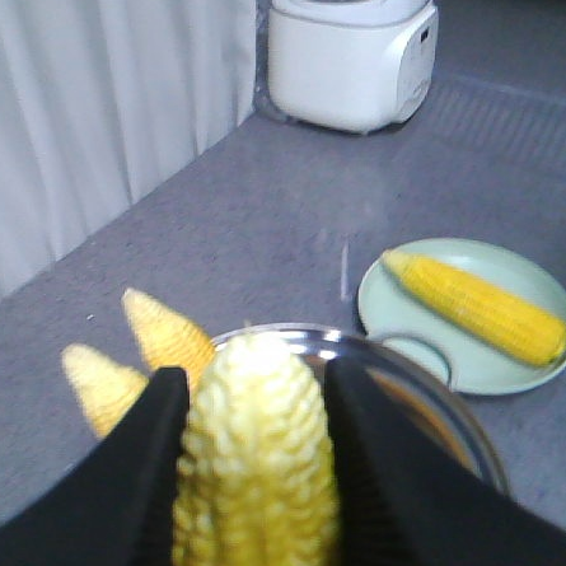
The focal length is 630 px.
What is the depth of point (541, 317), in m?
0.559
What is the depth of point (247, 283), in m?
0.675
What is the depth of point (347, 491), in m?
0.099
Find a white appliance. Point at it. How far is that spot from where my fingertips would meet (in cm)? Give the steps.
Where the fingertips would meet: at (255, 404), depth ≈ 12.0 cm
White appliance: at (352, 31), depth ≈ 77.5 cm
Forward = object depth - fingertip depth = 77.5 - 12.0 = 65.5 cm
Right of the fingertips ≈ 12.2 cm
Down from the fingertips ≈ -29.8 cm
Distance = √(forward² + right² + down²) = √(65.5² + 12.2² + (-29.8)²) = 73.0 cm
